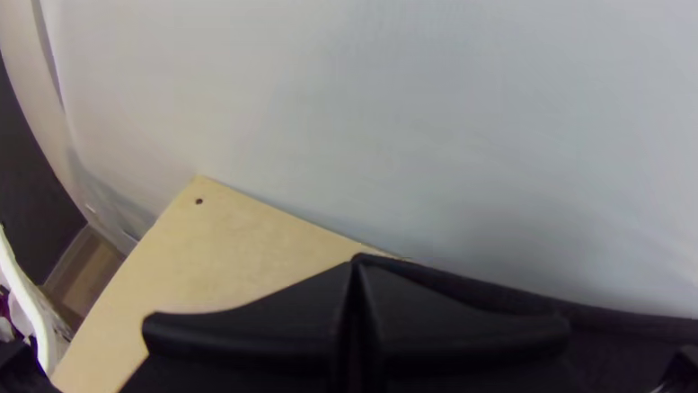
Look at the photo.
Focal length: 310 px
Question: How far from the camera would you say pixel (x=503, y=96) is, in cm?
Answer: Seen from the camera, pixel (x=503, y=96) lies at a depth of 14.1 cm.

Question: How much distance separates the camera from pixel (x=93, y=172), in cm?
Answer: In this image, the depth of pixel (x=93, y=172) is roughly 41.9 cm.

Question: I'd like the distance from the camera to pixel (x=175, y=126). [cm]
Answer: In camera coordinates, pixel (x=175, y=126) has a depth of 24.1 cm.

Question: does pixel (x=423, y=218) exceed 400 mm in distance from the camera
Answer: No.

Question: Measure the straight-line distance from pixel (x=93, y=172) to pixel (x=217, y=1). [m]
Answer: distance from pixel (x=93, y=172) to pixel (x=217, y=1) is roughly 0.475 m

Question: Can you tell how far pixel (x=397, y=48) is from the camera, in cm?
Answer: In camera coordinates, pixel (x=397, y=48) has a depth of 14.3 cm.

